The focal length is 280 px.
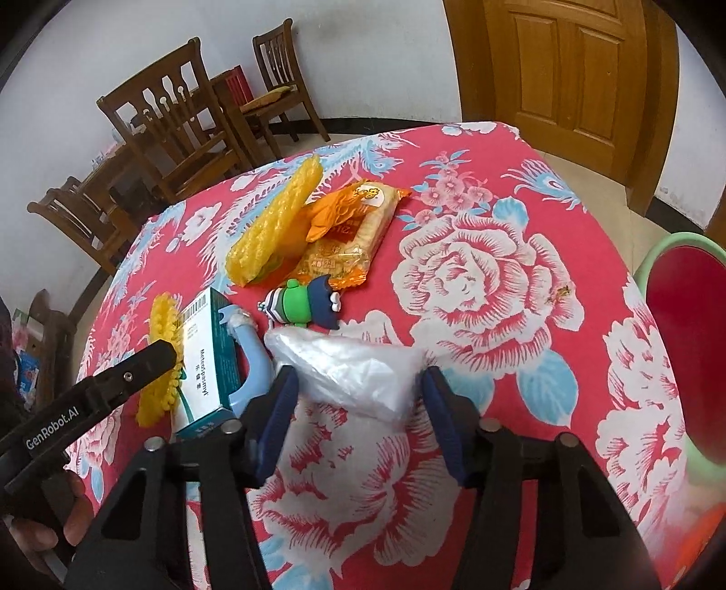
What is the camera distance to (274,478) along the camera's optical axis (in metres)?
0.115

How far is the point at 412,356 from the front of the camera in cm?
11.2

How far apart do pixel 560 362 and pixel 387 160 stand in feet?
0.763

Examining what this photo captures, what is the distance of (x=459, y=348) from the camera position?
5.16 inches

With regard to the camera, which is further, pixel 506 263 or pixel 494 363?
pixel 506 263

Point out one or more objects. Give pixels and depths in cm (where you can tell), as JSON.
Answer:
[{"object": "crumpled clear plastic bag", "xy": [359, 372]}, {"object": "orange snack wrapper", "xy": [350, 241], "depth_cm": 16.7}]

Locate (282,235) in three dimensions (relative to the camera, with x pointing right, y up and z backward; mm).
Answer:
(-42, 35, -143)

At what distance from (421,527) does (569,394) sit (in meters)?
0.092

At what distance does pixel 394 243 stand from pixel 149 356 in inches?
6.64

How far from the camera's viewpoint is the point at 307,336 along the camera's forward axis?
0.418ft

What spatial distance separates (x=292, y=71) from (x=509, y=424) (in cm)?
185.4

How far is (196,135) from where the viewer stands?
0.781 metres

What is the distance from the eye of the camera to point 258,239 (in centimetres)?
13.6

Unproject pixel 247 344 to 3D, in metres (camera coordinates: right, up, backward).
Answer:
(-0.062, -0.024, -0.144)

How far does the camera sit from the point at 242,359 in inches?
6.21

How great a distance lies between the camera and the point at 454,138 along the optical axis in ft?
0.833

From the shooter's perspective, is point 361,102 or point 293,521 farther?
point 361,102

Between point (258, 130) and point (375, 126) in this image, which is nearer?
point (258, 130)
